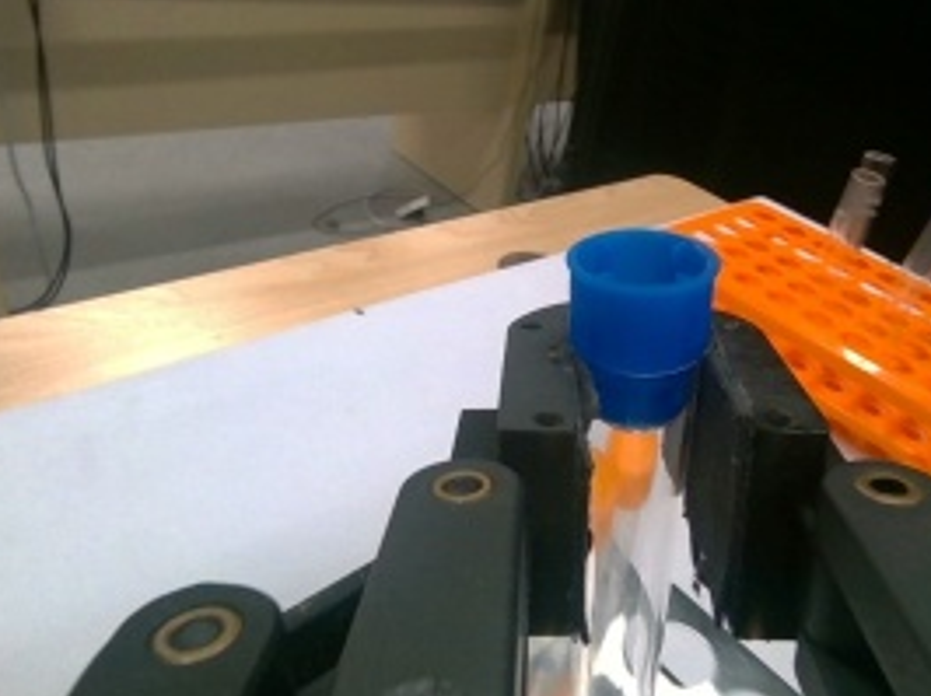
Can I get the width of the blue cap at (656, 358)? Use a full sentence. To grasp the blue cap at (656, 358), the gripper must open about 1.7 centimetres.
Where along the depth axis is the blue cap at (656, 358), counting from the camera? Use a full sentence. The camera sees the blue cap at (656, 358) at a depth of 9.4 centimetres.
